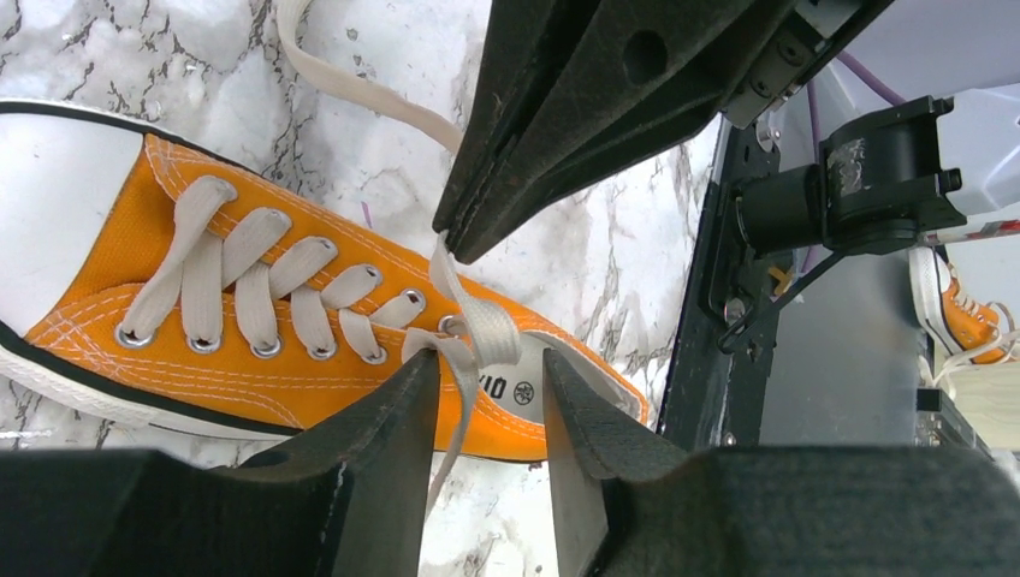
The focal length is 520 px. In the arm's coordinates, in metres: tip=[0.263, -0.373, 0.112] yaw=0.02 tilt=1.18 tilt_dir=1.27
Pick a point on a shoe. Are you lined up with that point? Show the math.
Shoe: at (214, 311)
Where the gripper would land, going straight down: (489, 360)
Gap right in the image ≈ -0.065 m
Gap up in the image ≈ 0.014 m
Image right, in the arm's axes = (cos(yaw), sin(yaw)) = (cos(0.02), sin(0.02)) = (1.000, 0.020)
Image up, in the arm's axes = (-sin(yaw), cos(yaw)) = (-0.020, 1.000)
Move = gap right × image right + gap up × image up = -0.065 × (1.000, 0.020) + 0.014 × (-0.020, 1.000) = (-0.065, 0.013) m
Target = tip + move = (0.263, -0.373) + (-0.065, 0.013) = (0.198, -0.360) m
Distance to move = √((-0.065)² + 0.013²) = 0.066 m
Lined up (within 0.02 m)? 0.066 ≥ 0.02, so no
